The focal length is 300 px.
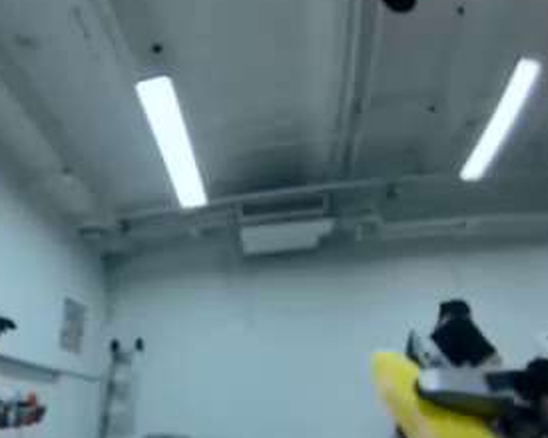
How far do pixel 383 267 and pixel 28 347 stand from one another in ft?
13.214

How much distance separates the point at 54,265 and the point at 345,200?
336.3 cm

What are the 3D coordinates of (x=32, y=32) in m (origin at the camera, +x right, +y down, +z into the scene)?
(-1.508, -1.434, 1.565)

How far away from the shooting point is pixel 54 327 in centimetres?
217.5

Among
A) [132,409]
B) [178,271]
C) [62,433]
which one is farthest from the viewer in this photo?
[178,271]

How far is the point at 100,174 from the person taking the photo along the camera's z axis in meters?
2.750

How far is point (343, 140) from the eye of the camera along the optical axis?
310.0 centimetres

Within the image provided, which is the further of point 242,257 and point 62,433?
point 242,257

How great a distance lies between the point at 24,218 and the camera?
81.94 inches

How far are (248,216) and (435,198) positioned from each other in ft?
8.743

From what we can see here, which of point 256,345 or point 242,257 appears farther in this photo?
point 242,257

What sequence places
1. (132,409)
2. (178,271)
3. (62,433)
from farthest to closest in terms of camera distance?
(178,271)
(132,409)
(62,433)

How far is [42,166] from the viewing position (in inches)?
88.53

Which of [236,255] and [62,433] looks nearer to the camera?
[62,433]

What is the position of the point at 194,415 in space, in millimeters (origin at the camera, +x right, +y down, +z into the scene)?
(-745, 2107, 2714)

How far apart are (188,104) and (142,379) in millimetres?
2974

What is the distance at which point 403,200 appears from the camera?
419.6 centimetres

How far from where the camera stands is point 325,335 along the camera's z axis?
3374mm

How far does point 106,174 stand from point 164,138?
3.739ft

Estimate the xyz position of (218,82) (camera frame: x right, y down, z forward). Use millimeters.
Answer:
(-411, -1163, 2515)

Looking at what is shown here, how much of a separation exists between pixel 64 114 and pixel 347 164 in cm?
290.6

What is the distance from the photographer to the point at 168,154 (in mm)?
2195

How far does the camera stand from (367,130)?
320.8 cm
